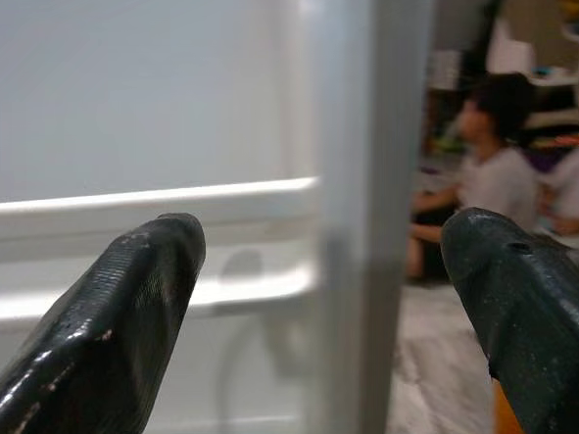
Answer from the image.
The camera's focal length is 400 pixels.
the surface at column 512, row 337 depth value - 0.07 metres
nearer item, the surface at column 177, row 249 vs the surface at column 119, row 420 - The surface at column 119, row 420
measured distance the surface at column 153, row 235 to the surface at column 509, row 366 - 0.07 metres
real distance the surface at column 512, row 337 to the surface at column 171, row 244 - 0.07 metres
